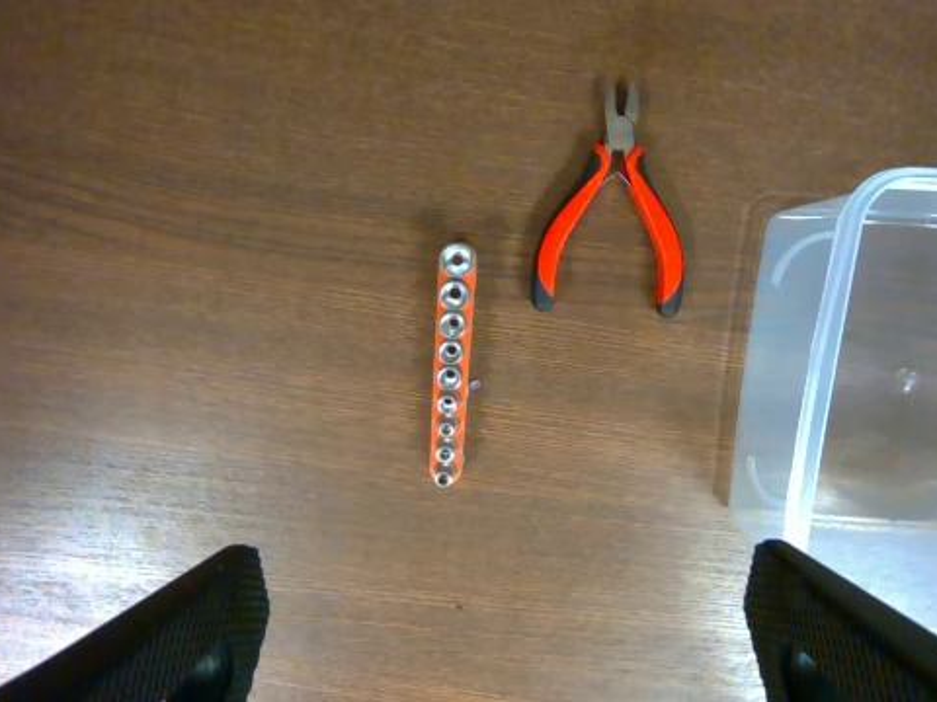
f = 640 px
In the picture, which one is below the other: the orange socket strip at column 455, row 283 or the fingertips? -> The fingertips
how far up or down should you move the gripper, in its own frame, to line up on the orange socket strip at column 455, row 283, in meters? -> Down: 0.030 m
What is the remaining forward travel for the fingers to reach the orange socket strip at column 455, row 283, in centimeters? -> 21.0 cm
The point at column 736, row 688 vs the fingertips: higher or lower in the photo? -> Lower
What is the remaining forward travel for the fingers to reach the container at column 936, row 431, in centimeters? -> 20.9 cm
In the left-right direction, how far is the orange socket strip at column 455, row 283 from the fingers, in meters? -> Left: 0.026 m
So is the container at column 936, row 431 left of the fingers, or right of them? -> Right
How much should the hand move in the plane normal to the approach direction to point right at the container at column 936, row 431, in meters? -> Right: 0.224 m, down: 0.112 m
